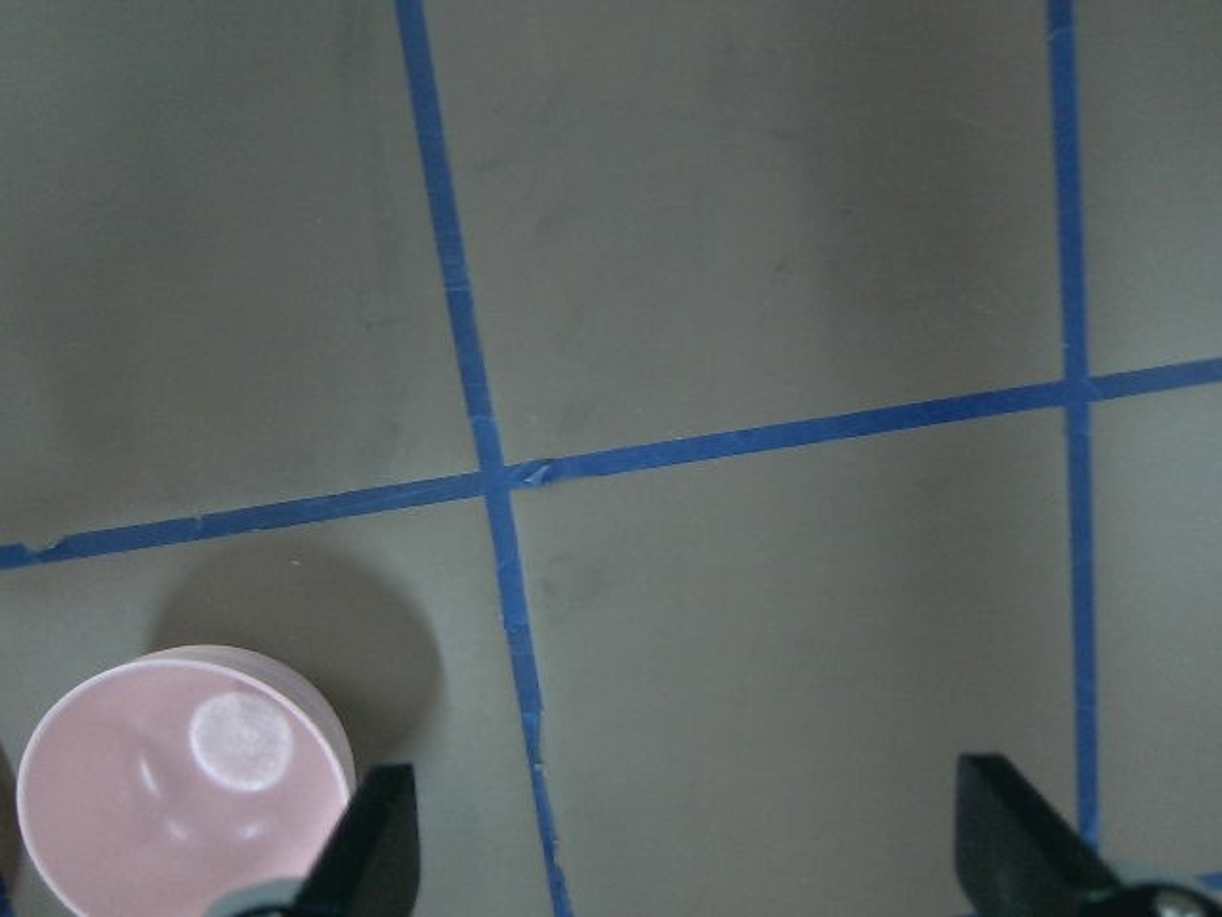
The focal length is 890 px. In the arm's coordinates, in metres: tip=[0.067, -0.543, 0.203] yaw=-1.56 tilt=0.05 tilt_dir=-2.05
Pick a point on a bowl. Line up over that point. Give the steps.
Bowl: at (188, 778)
Going straight down, the gripper lands at: (627, 541)
Offset right in the image ≈ -0.189 m
Offset up in the image ≈ -0.100 m
Image right, in the arm's axes = (cos(yaw), sin(yaw)) = (cos(-1.56), sin(-1.56)) = (0.011, -1.000)
Image up, in the arm's axes = (-sin(yaw), cos(yaw)) = (1.000, 0.011)
Move = offset right × image right + offset up × image up = -0.189 × (0.011, -1.000) + (-0.100) × (1.000, 0.011) = (-0.102, 0.188) m
Goal = tip + move = (0.067, -0.543) + (-0.102, 0.188) = (-0.035, -0.355) m
Distance to move = √((-0.102)² + 0.188²) = 0.214 m
Lined up before the move (within 0.02 m)? 0.214 ≥ 0.02, so no
